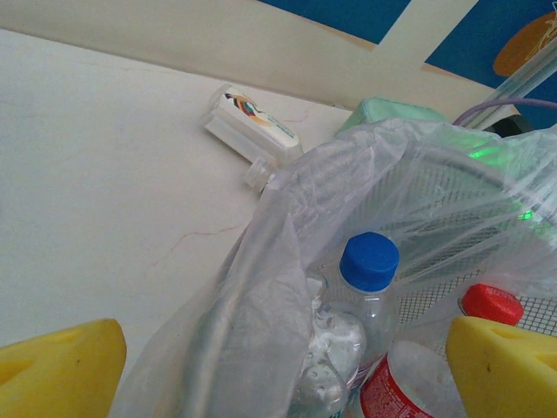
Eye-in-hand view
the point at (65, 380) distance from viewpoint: 71mm
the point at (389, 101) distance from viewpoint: 600mm
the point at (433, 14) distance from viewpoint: 590mm
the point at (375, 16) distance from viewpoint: 569mm
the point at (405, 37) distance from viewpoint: 619mm
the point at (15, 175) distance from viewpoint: 343mm
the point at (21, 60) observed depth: 421mm
